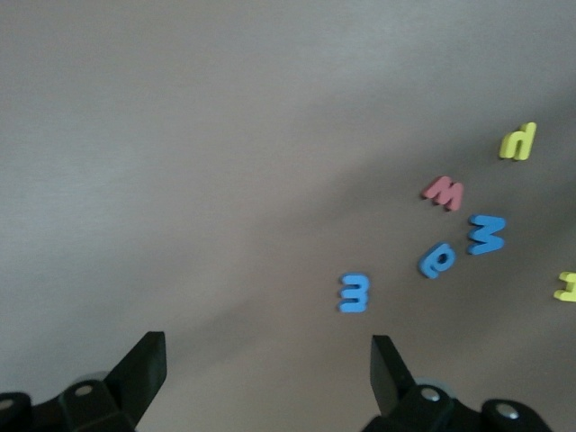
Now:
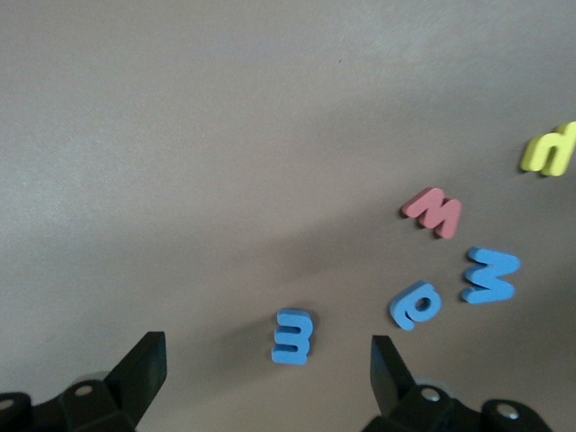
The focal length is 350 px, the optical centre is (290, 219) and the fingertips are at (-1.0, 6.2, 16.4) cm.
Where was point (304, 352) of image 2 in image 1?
[364, 302]
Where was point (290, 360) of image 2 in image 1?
[353, 309]
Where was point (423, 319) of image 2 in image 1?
[444, 269]
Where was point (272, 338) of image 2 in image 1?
[339, 295]
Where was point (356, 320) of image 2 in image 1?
[397, 275]
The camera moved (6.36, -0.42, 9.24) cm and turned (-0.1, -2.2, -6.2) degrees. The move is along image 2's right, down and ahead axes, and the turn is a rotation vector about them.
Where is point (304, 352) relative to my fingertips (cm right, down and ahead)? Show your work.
Match in image 1: (364, 302)
Lens distortion: small
Corrected for the turn = (364, 302) rotated by (0.1, 2.2, 6.2) degrees = (369, 310)
Shift in x = 369 − 304 = 65 px
Pixels from centre = 369 − 290 = 79 px
Depth = (focal length × move right − pixels from centre × move ahead) ÷ shift = (350 × 6.36 − 79 × 9.24) ÷ 65 = (2226 − 729.96) ÷ 65 = 1496.04 ÷ 65 = 23.0 cm
Right of the camera = (x − centre x) × depth ÷ focal length = (304 − 290) × 23.0 ÷ 350 = 0.9 cm
Down from the camera = (y − centre y) × depth ÷ focal length = (352 − 219) × 23.0 ÷ 350 = 8.7 cm
Offset = (right, down, depth) − fingertips = (0.9, 8.7, 23.0) − (-1.0, 6.2, 16.4) = (1.9, 2.5, 6.6) cm
Is that point where the fingertips would close? no
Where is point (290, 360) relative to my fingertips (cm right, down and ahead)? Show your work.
Match in image 1: (353, 309)
Lens distortion: small
Corrected for the turn = (353, 309) rotated by (0.1, 2.2, 6.2) degrees = (357, 316)
Shift in x = 357 − 290 = 67 px
Pixels from centre = 357 − 290 = 67 px
Depth = (focal length × move right − pixels from centre × move ahead) ÷ shift = (350 × 6.36 − 67 × 9.24) ÷ 67 = (2226 − 619.08) ÷ 67 = 1606.92 ÷ 67 = 24.0 cm
Right of the camera = (x − centre x) × depth ÷ focal length = (290 − 290) × 24.0 ÷ 350 = 0.0 cm
Down from the camera = (y − centre y) × depth ÷ focal length = (360 − 219) × 24.0 ÷ 350 = 9.7 cm
Offset = (right, down, depth) − fingertips = (0.0, 9.7, 24.0) − (-1.0, 6.2, 16.4) = (1.0, 3.5, 7.6) cm
Is that point where the fingertips would close? no
